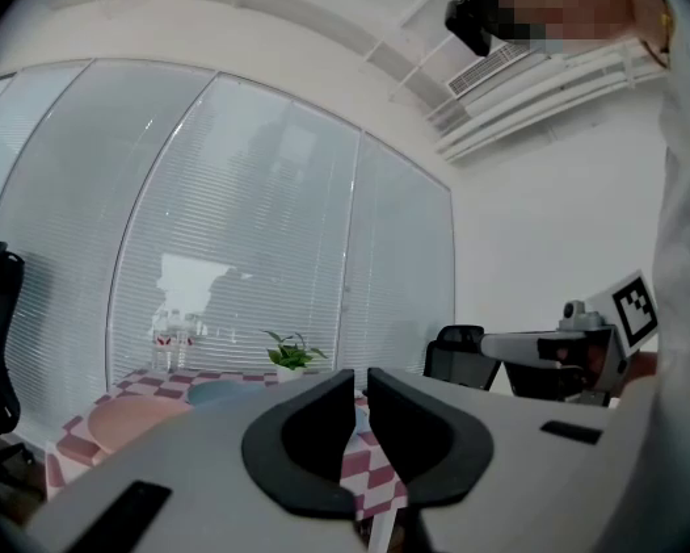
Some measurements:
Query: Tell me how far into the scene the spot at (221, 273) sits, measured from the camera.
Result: ~0.796 metres
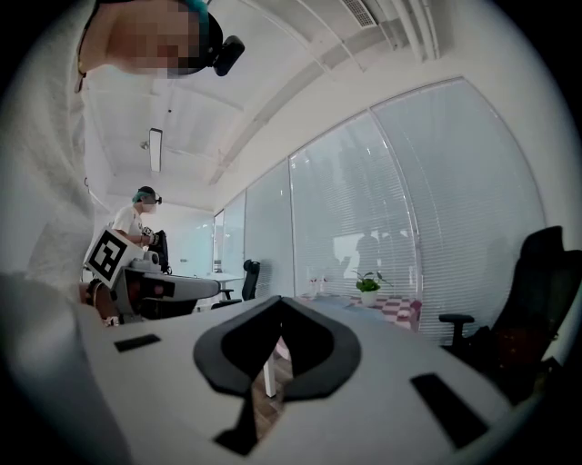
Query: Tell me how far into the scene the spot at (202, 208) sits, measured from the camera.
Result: ~3.544 metres
